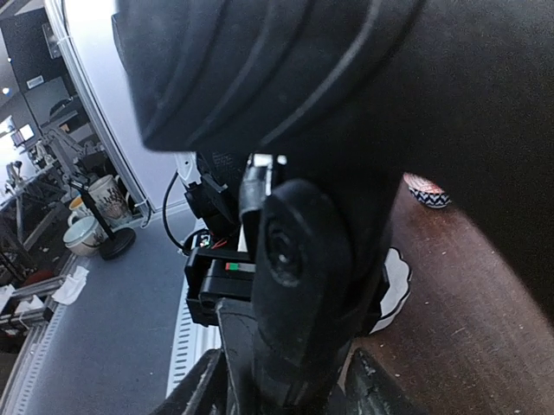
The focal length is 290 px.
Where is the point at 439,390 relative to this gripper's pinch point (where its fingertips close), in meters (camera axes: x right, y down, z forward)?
(0.162, 0.138, 0.140)

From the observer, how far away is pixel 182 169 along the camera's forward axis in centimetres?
46.6

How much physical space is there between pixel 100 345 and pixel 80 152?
3.220ft

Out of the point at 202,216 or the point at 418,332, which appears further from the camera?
the point at 202,216

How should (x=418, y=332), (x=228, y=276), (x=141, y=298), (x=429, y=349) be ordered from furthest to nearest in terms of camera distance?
(x=141, y=298)
(x=418, y=332)
(x=429, y=349)
(x=228, y=276)

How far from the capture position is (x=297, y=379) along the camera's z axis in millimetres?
68

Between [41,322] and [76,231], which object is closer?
[41,322]

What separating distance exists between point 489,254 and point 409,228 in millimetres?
138

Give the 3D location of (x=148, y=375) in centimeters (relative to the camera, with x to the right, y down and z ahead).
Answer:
(-18.9, 24.3, 34.1)

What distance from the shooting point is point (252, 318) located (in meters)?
0.114

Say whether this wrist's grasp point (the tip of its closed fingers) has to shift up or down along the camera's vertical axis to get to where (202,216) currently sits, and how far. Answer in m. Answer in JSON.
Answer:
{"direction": "up", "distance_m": 0.034}

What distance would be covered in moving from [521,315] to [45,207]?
178.34 inches

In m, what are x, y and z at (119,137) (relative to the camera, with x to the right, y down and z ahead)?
(-0.407, -0.172, 0.649)

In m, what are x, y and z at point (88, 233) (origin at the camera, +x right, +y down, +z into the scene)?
(-0.492, 0.071, 0.638)

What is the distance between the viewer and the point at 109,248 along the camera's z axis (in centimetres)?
63.8

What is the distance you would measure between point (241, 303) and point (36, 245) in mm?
3960

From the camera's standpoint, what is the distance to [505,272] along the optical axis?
30.9 cm

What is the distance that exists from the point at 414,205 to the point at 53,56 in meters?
0.956

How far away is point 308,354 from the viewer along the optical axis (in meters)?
0.062

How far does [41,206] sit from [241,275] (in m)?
4.337

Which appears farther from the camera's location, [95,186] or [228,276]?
[95,186]

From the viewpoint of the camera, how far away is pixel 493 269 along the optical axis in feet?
1.058

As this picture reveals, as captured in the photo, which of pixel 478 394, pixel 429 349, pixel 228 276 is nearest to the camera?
pixel 228 276

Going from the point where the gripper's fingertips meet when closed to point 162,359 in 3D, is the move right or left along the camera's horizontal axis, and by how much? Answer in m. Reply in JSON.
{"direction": "left", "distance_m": 0.174}

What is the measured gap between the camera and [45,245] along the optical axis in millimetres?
2808

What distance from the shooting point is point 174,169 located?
714mm

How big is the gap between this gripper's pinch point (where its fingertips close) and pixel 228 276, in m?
0.050
